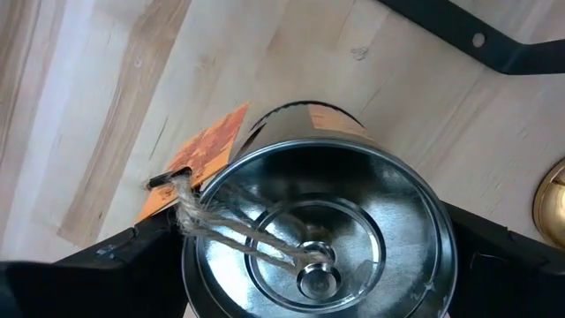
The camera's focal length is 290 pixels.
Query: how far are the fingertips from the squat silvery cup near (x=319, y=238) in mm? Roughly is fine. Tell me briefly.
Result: Close to 31mm.
